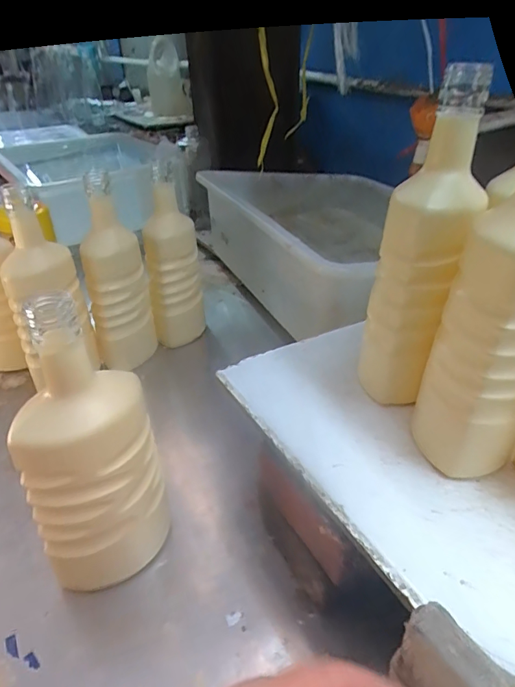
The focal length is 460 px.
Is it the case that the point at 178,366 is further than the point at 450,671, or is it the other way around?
the point at 178,366

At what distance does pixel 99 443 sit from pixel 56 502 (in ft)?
0.194

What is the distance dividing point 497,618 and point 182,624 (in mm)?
238

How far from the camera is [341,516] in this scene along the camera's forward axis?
313 mm

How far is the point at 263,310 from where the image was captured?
0.814 metres

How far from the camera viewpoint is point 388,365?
0.386m

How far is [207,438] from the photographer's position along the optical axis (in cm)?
55.9

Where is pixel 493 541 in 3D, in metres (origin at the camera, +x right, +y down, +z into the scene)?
(0.151, 0.127, 0.295)

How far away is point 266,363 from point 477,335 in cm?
21.8

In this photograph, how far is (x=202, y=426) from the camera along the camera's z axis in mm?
576

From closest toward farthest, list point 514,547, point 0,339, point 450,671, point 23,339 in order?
1. point 450,671
2. point 514,547
3. point 23,339
4. point 0,339

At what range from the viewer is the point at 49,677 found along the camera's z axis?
33.9 cm

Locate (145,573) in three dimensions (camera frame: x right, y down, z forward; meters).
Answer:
(-0.099, 0.202, 0.408)

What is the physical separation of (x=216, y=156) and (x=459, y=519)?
936mm

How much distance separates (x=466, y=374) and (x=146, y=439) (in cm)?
23.9

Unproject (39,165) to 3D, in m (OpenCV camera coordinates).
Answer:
(-0.476, -0.390, 1.011)

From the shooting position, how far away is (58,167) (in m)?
1.024

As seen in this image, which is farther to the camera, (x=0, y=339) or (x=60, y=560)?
(x=0, y=339)

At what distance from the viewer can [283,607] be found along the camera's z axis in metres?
0.381

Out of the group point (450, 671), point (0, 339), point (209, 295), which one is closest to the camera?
point (450, 671)

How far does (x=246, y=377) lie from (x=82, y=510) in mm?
186

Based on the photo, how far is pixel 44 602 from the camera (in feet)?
1.261

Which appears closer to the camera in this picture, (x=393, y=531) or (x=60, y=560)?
(x=393, y=531)
